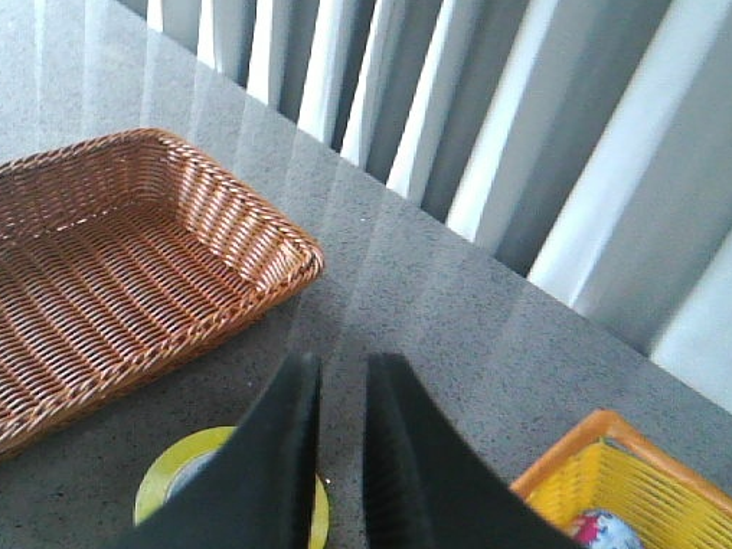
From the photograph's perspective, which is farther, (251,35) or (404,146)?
(251,35)

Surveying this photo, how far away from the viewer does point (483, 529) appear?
0.07 meters

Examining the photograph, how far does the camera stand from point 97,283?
563mm

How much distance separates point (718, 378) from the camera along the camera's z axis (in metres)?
0.64

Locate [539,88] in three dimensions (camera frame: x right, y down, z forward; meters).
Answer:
(0.161, -0.173, 0.659)

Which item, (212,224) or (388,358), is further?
(212,224)

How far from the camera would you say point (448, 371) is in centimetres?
59.9

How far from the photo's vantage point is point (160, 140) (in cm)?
64.0

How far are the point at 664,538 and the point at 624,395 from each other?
0.16 m

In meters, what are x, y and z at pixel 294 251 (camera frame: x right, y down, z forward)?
(-0.058, -0.019, 0.570)

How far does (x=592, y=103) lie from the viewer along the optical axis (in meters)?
0.66

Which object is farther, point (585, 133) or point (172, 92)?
point (172, 92)

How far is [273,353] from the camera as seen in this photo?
1.854 feet

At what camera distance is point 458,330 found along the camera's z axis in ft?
2.09

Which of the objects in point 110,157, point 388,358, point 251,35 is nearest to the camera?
point 388,358

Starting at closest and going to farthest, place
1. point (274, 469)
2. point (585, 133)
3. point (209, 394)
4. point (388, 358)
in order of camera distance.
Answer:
point (274, 469) < point (388, 358) < point (209, 394) < point (585, 133)

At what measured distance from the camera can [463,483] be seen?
0.08m

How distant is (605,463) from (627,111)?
29.2 centimetres

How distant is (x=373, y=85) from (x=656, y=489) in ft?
1.64

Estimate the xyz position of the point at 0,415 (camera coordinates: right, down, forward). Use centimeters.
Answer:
(-23.5, 9.0, 45.8)

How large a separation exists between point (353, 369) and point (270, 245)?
0.403 feet

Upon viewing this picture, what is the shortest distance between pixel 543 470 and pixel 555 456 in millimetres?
15

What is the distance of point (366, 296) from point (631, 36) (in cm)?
32.0
